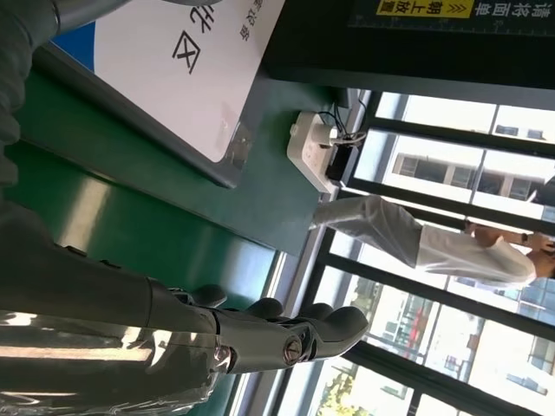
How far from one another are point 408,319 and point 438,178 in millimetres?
1098

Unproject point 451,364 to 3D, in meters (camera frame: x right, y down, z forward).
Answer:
(1.194, 1.077, 2.570)

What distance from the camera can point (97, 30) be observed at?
0.842 feet

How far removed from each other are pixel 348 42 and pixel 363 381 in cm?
273.3

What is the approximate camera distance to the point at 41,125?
266 millimetres

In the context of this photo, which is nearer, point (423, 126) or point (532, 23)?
point (532, 23)

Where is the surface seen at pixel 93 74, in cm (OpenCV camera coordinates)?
(-13.1, -9.5, 26.2)

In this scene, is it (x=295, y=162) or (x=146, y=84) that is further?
(x=295, y=162)

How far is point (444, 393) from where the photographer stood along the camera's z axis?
8.222 feet

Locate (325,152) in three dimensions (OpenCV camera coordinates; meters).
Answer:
(0.090, -0.105, 0.706)

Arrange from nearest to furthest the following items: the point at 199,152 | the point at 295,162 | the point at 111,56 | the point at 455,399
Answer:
1. the point at 111,56
2. the point at 199,152
3. the point at 295,162
4. the point at 455,399

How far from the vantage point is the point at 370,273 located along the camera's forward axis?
9.642ft

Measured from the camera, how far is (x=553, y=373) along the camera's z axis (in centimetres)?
233.6

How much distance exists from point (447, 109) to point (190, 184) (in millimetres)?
3077

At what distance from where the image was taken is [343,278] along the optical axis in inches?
119.51

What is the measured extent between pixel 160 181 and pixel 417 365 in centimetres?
272.6

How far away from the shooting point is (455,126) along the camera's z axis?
2969 mm

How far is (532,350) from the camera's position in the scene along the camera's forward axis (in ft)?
7.901

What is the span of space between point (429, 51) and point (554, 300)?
271.2 cm

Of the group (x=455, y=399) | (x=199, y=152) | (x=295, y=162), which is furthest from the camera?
(x=455, y=399)

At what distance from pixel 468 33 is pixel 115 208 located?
0.407 metres

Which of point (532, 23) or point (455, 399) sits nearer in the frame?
point (532, 23)

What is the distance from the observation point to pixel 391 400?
2585 mm
